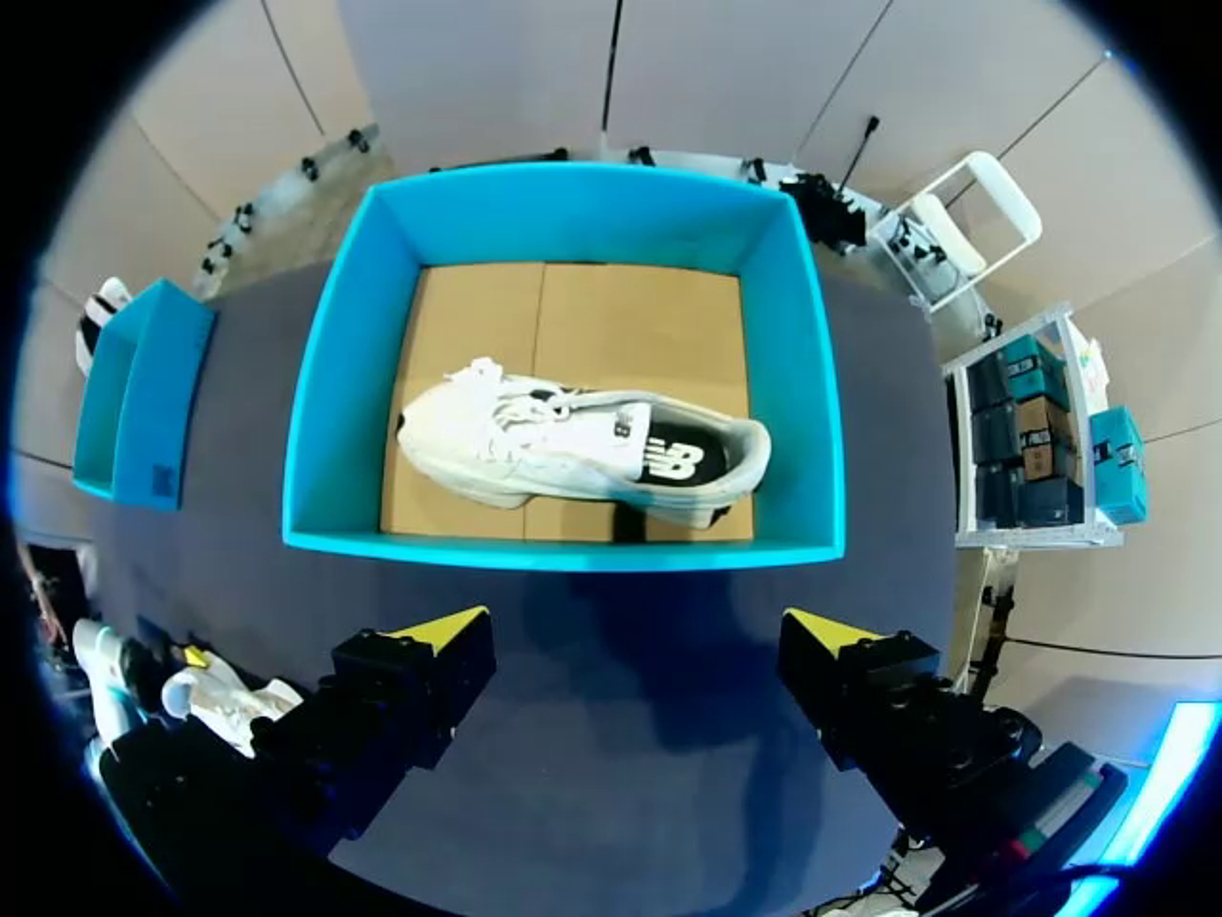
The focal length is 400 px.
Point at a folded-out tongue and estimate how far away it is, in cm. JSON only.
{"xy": [608, 434], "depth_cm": 25.8}
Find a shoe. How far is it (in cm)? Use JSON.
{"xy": [499, 438], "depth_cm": 26.5}
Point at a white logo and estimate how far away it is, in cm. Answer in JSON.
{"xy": [676, 459], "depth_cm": 32.1}
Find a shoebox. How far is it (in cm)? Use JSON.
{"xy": [545, 220], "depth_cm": 31.2}
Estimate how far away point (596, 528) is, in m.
0.349
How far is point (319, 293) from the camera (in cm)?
34.5
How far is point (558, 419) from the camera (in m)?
0.265
